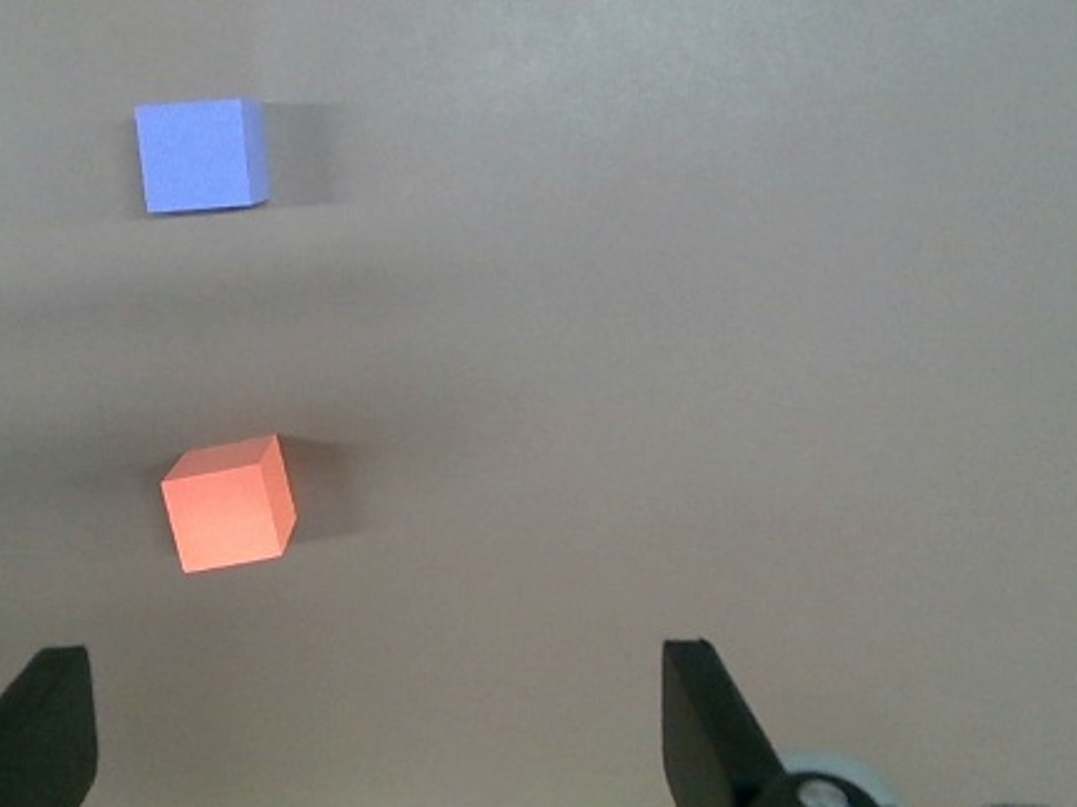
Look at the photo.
Q1. Assess: is the orange block at (228,496) too wide for a finger spread of 100 mm? Reply YES or NO.
A1. NO

Q2. Is the 200 mm opening of the gripper wide enough for the small matte sky-blue cube at (200,148)? Reply YES or NO.
A2. YES

Q3. On screen, must the orange block at (228,496) move down or up to reach the small matte sky-blue cube at (200,148)?
A3. up

Q4. Tell me which way the orange block at (228,496) should move sideways to be centred in the frame.
A4. right

